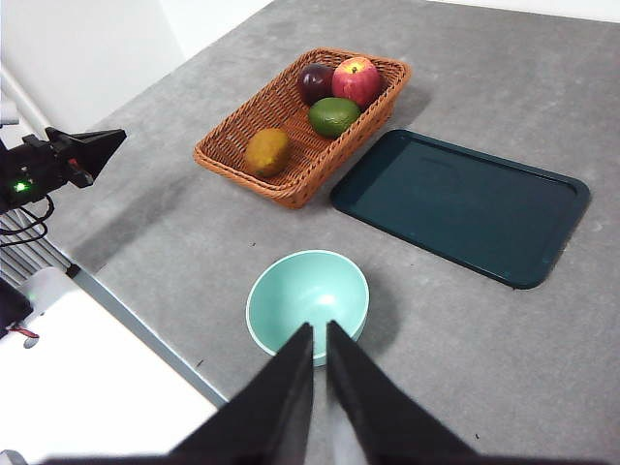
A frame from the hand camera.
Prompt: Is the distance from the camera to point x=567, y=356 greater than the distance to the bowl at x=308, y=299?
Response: nope

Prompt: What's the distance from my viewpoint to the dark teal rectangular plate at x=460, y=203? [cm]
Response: Estimated at 51.3 centimetres.

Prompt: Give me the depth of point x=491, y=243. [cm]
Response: 47.0 centimetres, roughly.

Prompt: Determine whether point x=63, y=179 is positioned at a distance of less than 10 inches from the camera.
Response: nope

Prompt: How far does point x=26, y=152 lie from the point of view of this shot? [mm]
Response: 474 millimetres or so.

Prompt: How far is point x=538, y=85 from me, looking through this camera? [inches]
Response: Point x=538, y=85 sits about 24.5 inches away.

